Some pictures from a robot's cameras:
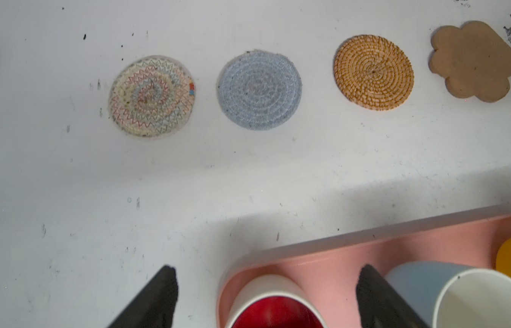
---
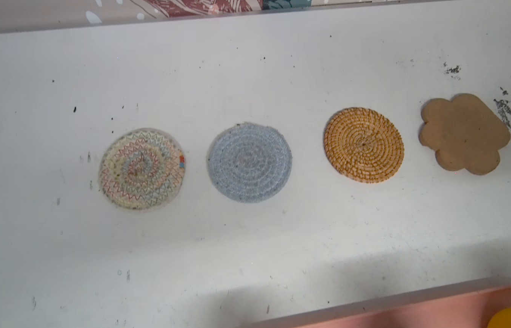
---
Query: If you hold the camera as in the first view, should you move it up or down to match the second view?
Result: up
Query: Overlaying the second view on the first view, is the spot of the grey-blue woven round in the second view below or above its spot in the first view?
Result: below
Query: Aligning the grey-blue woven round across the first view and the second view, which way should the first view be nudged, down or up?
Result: down
